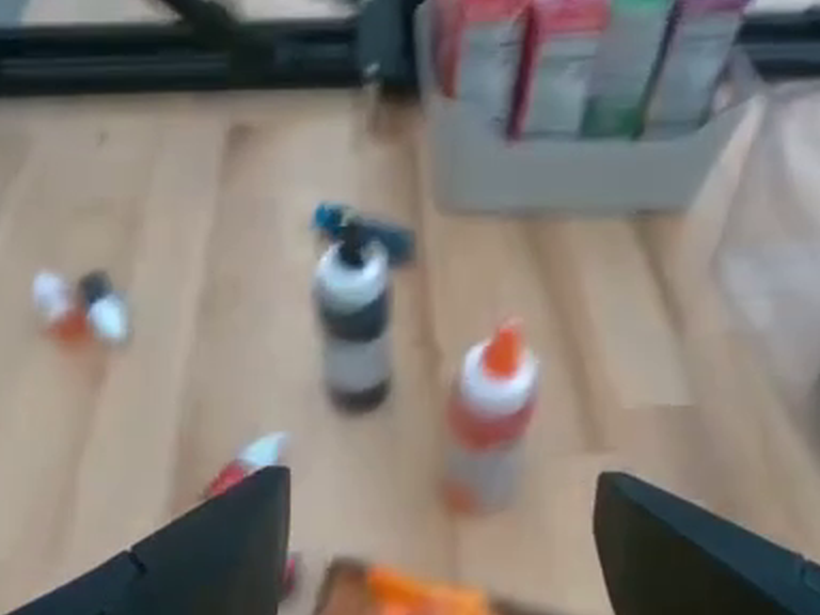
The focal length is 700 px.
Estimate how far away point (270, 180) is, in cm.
47.8
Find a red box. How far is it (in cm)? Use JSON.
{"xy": [556, 50], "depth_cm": 39.1}
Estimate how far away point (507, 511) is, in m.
0.333
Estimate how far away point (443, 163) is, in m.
0.434
